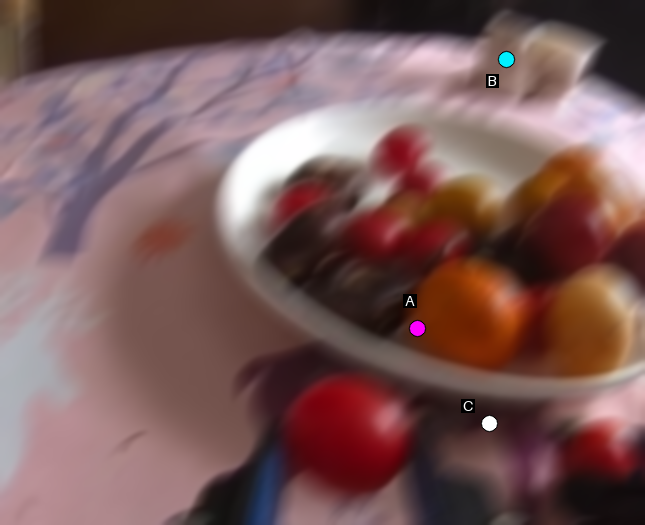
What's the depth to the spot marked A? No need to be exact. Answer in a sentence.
From the lens, the spot marked A is about 18 centimeters away.
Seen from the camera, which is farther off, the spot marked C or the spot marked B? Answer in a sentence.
When the spot marked C and the spot marked B are compared by camera distance, the farther is the spot marked B.
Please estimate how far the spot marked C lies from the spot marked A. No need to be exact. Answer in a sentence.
The spot marked C and the spot marked A sit about 5 centimeters from each other.
